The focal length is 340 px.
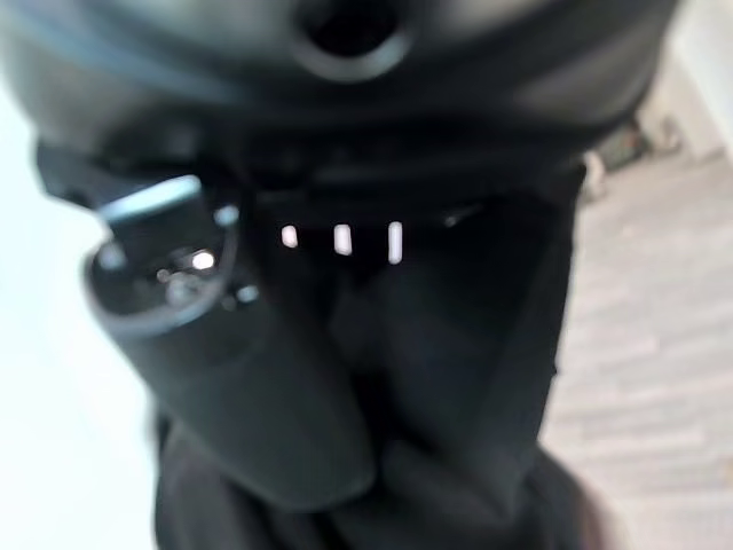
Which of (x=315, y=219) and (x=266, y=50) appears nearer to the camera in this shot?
(x=266, y=50)

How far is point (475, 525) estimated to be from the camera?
7.6cm

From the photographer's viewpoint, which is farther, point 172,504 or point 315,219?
point 172,504

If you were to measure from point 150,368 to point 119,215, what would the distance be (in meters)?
0.024

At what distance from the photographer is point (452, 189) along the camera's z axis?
0.062 m

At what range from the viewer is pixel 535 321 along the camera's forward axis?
0.072 m

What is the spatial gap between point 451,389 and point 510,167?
0.145 feet

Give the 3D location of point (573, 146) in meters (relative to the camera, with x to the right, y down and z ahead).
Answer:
(0.035, -0.024, 0.059)

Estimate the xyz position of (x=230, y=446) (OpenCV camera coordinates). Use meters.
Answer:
(-0.025, 0.029, 0.064)

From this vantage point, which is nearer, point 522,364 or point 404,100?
point 404,100

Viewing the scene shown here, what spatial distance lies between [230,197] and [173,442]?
0.075 meters

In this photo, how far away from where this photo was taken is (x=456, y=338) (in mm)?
71

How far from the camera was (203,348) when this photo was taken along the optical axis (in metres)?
0.055

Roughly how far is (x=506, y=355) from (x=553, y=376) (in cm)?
1.6

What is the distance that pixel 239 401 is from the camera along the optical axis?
0.060 m

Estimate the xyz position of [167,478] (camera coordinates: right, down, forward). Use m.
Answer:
(-0.054, 0.053, 0.095)

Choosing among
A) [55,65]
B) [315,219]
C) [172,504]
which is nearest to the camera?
[55,65]

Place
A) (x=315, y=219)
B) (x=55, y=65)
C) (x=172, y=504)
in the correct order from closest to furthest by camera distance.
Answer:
1. (x=55, y=65)
2. (x=315, y=219)
3. (x=172, y=504)

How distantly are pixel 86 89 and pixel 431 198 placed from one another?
5.3cm

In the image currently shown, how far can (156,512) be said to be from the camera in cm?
9.8

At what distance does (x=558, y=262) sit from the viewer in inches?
2.78

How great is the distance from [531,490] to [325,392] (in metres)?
0.062

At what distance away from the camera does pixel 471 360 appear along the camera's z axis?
71 millimetres
